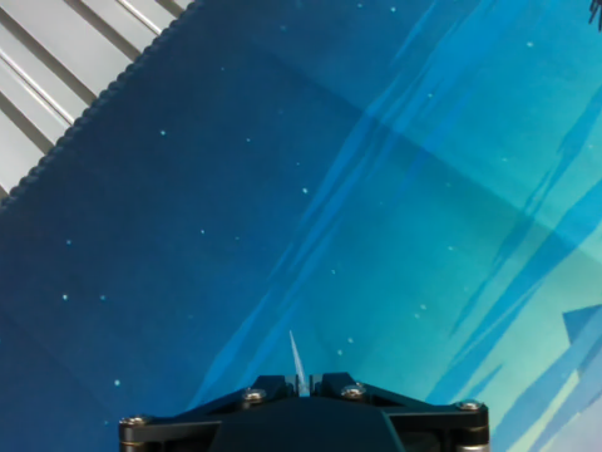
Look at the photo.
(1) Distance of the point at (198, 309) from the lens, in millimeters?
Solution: 313 mm
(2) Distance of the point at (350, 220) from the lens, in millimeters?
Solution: 318 mm
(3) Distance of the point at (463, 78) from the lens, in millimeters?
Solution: 335 mm
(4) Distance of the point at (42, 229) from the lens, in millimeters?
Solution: 338 mm
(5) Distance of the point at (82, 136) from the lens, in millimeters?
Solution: 353 mm
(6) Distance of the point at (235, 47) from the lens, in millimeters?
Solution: 359 mm
